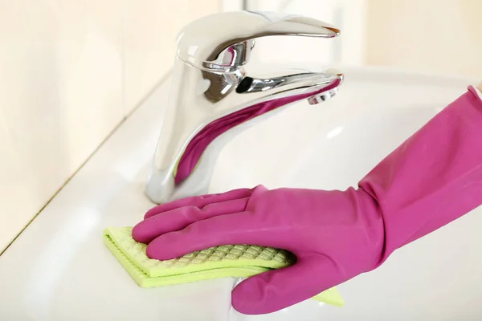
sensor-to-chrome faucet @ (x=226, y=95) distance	74 cm.
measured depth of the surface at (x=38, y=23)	70 cm.
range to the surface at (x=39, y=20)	71 cm.
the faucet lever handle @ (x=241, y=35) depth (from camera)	70 cm.
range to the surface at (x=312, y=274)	69 cm.
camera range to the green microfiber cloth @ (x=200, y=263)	68 cm.
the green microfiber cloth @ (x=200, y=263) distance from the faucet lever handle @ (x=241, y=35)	18 cm.
